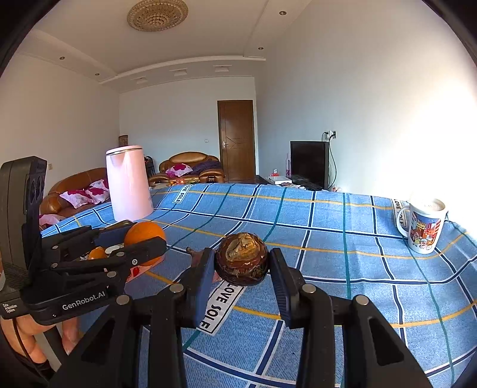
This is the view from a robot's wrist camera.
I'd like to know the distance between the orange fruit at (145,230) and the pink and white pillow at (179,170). 355.1 centimeters
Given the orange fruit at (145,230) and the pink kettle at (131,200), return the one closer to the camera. The orange fruit
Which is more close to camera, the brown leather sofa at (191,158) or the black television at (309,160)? The black television
